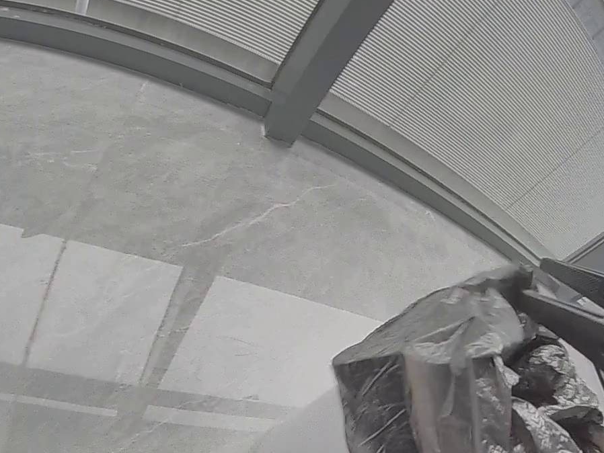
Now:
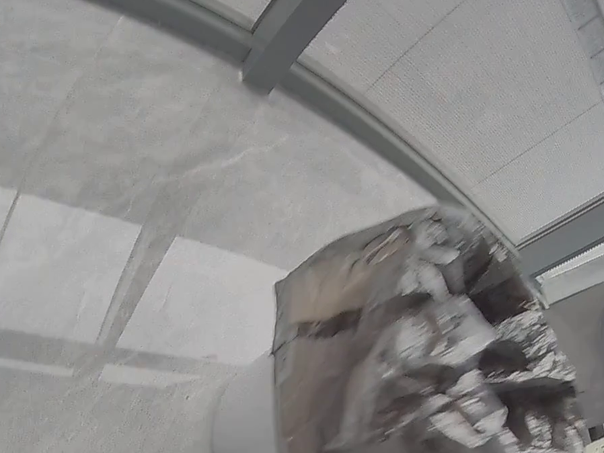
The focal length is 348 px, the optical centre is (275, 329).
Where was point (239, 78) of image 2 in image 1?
[261, 133]
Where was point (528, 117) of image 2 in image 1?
[553, 138]
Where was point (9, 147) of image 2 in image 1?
[46, 221]
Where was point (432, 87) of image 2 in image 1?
[453, 119]
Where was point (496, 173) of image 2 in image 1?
[528, 197]
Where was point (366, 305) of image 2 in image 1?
moved
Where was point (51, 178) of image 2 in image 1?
[86, 250]
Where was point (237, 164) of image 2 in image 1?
[264, 220]
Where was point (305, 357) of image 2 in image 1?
moved
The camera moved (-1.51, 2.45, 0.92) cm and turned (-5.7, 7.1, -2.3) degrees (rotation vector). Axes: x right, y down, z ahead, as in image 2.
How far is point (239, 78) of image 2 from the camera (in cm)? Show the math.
In image 1: (261, 133)
Lens distortion: too large to triangulate
Estimated depth ≈ 56.3 cm
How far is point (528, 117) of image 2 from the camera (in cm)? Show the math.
In image 1: (553, 138)
Lens distortion: too large to triangulate
Estimated depth ≈ 77.6 cm
